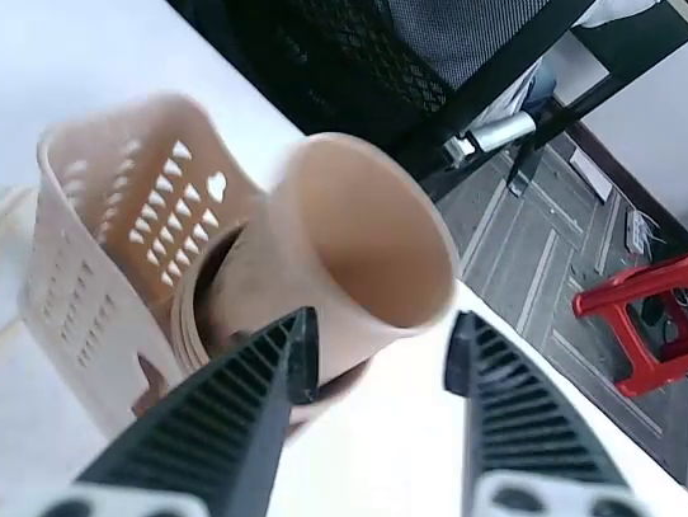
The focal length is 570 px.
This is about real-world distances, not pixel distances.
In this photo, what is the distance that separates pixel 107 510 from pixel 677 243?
203.2cm

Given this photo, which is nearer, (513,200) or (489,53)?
(489,53)

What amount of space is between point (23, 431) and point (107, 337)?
9.7 centimetres

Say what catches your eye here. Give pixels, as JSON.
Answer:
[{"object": "cup", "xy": [358, 236]}]

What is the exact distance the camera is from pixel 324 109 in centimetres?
80.8

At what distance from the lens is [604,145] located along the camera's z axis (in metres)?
1.781

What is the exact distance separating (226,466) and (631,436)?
5.288 feet

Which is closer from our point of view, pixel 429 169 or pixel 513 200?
pixel 429 169

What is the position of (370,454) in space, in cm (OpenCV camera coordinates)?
(1.8, 13.5, 40.1)

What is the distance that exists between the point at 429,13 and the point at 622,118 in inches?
51.10

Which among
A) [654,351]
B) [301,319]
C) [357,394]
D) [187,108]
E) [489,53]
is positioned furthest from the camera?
[654,351]

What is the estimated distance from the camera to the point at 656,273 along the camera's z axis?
1391 mm

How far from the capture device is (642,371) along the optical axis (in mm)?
1507

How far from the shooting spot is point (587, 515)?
74 millimetres

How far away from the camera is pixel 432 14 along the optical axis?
0.646m

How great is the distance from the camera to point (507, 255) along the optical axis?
4.879ft

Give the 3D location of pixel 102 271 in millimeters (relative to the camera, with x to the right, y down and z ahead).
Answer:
(-93, 5, 226)

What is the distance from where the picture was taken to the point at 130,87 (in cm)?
43.4
